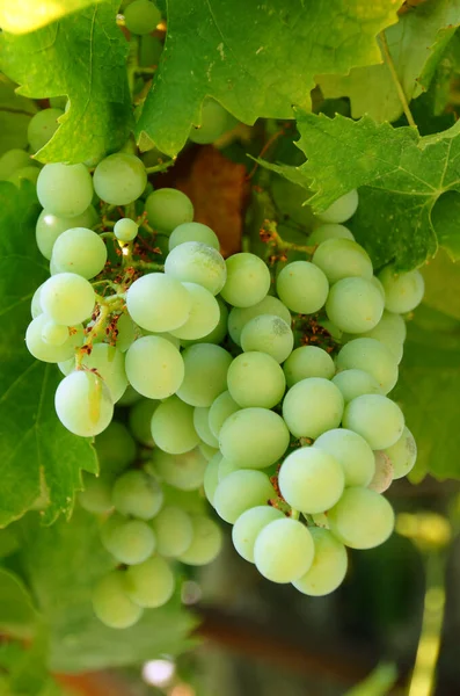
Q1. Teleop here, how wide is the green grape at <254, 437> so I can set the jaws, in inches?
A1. 0.7 in.

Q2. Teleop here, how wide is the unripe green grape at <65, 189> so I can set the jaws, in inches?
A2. 0.6 in.

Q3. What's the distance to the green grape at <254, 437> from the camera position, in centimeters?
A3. 32.6 cm.

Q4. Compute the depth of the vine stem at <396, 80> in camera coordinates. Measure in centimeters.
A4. 40.3 cm.

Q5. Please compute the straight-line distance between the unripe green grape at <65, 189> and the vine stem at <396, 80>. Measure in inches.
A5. 4.4 in.

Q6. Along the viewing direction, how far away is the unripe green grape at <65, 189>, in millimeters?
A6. 353 mm.

